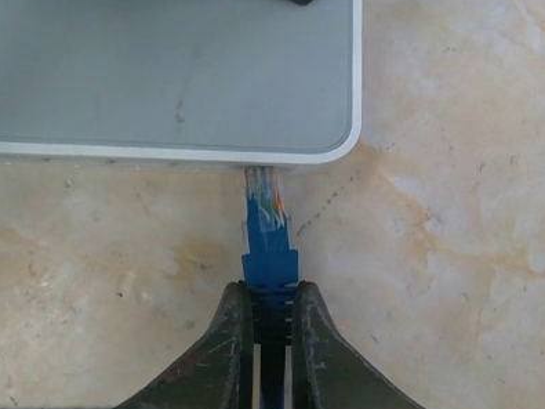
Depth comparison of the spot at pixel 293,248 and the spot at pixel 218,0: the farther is the spot at pixel 293,248.
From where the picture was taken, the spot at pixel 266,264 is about fourteen centimetres away.
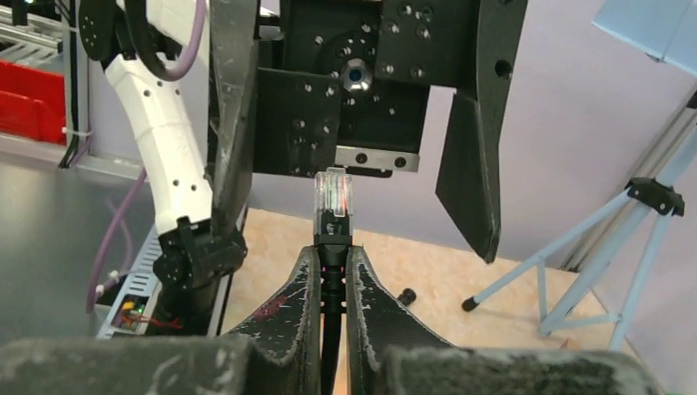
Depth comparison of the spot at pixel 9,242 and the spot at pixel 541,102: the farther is the spot at pixel 541,102.
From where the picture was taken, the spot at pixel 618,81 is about seventy-three centimetres away.
